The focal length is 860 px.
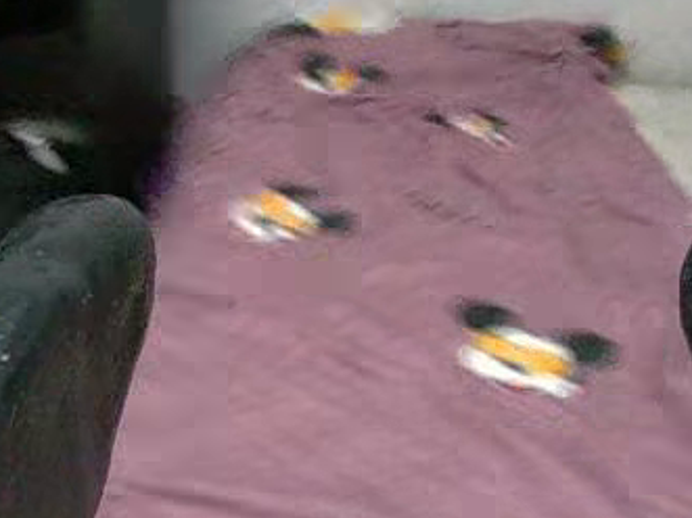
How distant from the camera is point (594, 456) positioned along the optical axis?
59.0 cm

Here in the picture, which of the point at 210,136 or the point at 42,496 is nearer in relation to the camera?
the point at 42,496

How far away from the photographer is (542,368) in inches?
26.64

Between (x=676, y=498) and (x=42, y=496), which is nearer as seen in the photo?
(x=42, y=496)

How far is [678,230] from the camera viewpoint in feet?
2.829

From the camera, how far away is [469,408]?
63.3 centimetres

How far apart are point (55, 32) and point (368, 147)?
389 millimetres

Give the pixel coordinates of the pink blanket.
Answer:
(425,318)

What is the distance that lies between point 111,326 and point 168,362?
1.988 feet

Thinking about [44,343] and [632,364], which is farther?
[632,364]

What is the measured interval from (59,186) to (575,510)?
76.9 cm

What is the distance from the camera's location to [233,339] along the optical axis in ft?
2.304

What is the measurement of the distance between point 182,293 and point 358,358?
180 millimetres

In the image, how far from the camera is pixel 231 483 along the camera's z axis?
566mm

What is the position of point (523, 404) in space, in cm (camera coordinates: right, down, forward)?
(13.2, 10.7, 63.9)

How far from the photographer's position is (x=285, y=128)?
1.039 m

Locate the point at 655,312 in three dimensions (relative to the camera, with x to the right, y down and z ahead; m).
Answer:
(0.268, 0.046, 0.736)

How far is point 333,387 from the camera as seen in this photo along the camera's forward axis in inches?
25.72
